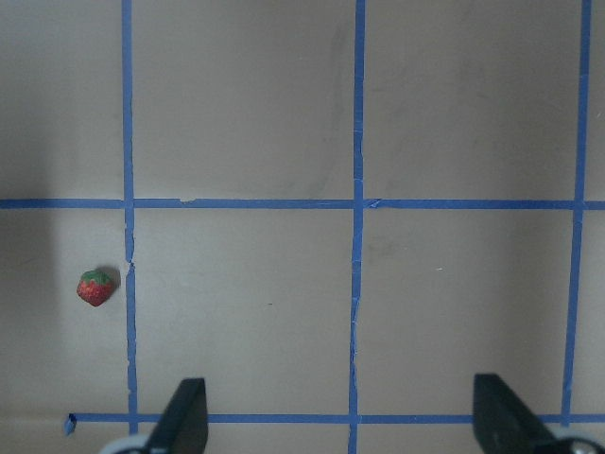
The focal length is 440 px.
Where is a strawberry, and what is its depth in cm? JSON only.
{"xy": [95, 288], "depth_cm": 44.4}
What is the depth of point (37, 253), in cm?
46.8
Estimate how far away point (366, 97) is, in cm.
45.6
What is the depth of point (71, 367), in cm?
47.7
